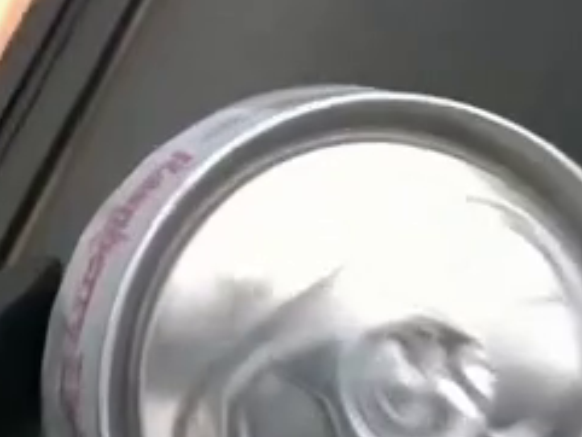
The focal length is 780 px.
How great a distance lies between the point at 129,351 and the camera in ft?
0.237

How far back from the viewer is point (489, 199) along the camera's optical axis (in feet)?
0.262

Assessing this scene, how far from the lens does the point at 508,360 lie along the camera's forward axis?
75 millimetres

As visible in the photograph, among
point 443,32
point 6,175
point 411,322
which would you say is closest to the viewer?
point 411,322

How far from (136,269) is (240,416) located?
0.65 inches

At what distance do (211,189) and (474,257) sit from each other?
2.6 centimetres

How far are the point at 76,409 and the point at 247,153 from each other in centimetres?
2.9

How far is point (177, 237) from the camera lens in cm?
7.5

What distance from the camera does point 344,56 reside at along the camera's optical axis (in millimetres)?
208

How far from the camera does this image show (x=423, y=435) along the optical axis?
2.85 inches

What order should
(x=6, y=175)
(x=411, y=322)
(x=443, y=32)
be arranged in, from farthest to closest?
(x=443, y=32) → (x=6, y=175) → (x=411, y=322)

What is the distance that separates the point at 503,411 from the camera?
0.243 feet

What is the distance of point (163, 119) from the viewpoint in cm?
19.4

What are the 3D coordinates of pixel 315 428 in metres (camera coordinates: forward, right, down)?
(0.072, 0.002, 0.019)

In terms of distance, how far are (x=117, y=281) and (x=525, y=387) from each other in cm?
3.9

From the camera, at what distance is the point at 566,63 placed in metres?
0.223

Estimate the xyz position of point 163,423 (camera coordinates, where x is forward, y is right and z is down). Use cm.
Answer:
(7.2, -1.2, 1.8)

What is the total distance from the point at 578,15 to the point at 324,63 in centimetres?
7.8

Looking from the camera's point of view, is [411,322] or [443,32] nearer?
[411,322]

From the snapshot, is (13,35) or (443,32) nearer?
(13,35)

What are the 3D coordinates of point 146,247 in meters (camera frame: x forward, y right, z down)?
(0.074, -0.014, 0.003)

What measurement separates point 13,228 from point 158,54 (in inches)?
2.26
